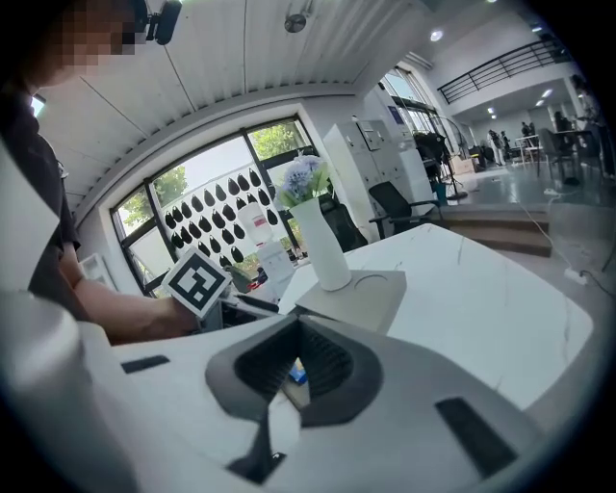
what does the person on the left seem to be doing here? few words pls Handling a gripper with a marker tag
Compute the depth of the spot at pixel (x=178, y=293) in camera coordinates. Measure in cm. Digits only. 14
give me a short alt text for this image Fisheye gripper view of a bright indoor space
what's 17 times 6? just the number 102
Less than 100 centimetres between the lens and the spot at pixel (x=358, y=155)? no
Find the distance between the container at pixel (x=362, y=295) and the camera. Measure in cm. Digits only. 31
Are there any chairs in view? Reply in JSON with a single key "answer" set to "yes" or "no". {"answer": "yes"}
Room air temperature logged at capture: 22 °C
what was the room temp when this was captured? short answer 22 °C
